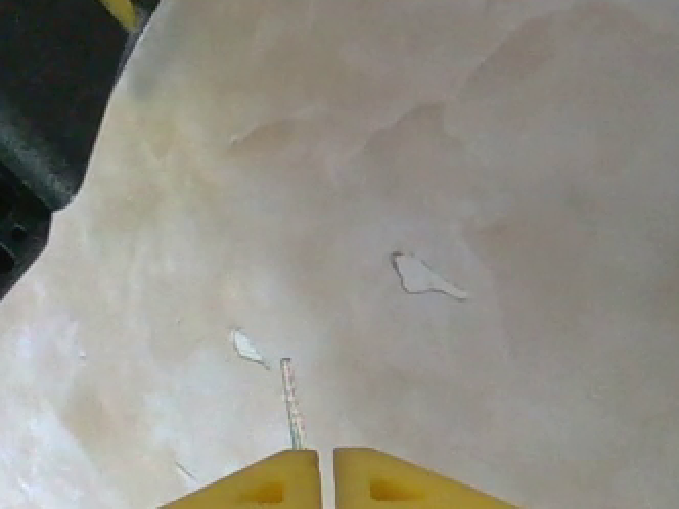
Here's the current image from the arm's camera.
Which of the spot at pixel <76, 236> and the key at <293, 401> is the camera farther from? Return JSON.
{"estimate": "spot at pixel <76, 236>"}
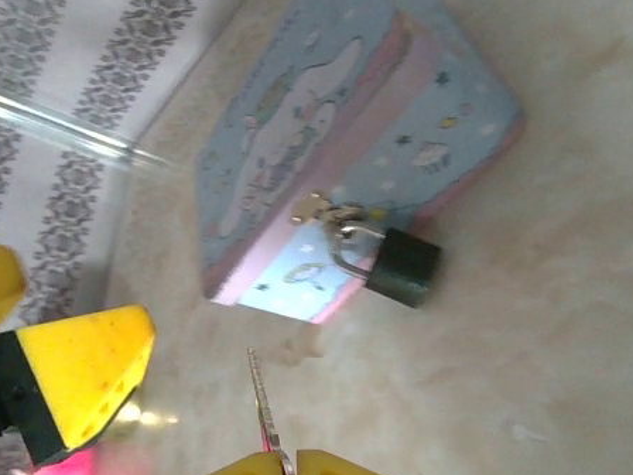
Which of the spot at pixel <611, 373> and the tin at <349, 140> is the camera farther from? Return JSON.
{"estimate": "tin at <349, 140>"}
